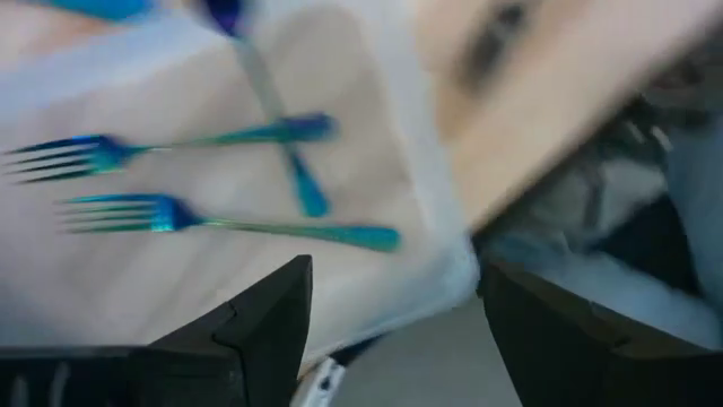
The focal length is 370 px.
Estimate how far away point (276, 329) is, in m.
0.073
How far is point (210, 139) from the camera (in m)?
0.230
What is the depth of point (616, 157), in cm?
27.2
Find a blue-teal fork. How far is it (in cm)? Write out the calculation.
Position in the image: (81, 156)
Opposite edges: (13, 166), (331, 118)
Apparent size = √((331 - 13)² + (166 - 118)²) = 322 px
Physical size ≈ 19.5 cm
Depth = focal length × physical size / apparent size = 370 × 19.5 / 322 = 22.4 cm
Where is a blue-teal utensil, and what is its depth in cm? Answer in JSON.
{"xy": [312, 198], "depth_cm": 25.2}
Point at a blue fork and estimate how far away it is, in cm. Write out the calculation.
Position in the image: (154, 213)
Opposite edges: (63, 210), (396, 230)
Apparent size = √((396 - 63)² + (230 - 210)²) = 334 px
Physical size ≈ 21.9 cm
Depth = focal length × physical size / apparent size = 370 × 21.9 / 334 = 24.3 cm
